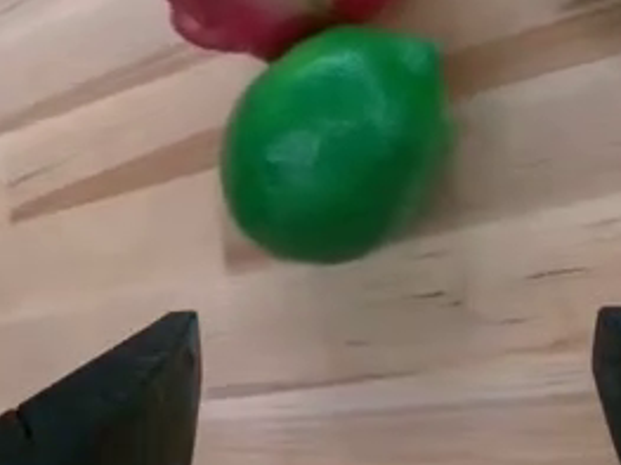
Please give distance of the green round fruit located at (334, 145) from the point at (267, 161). 2.1cm.
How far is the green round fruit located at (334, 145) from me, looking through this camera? 21.9cm.
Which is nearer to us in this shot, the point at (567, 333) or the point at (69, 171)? The point at (567, 333).
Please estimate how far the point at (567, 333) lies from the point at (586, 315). 0.9cm.
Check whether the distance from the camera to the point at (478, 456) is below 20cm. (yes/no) No.
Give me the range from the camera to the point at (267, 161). 22.7cm.
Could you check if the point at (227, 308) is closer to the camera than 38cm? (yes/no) Yes.
